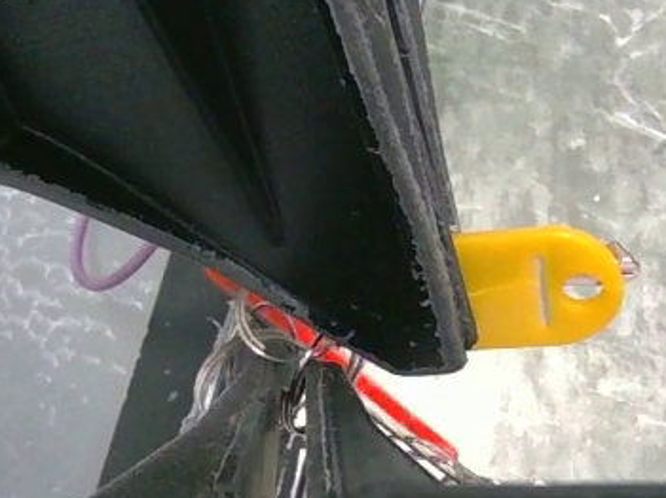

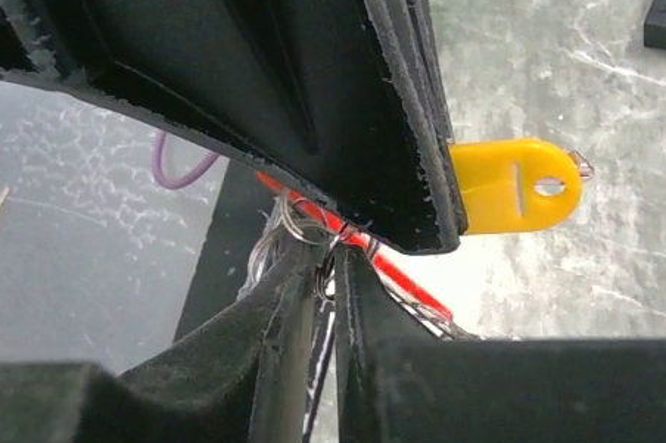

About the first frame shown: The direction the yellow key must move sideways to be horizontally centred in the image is left.
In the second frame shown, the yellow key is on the right.
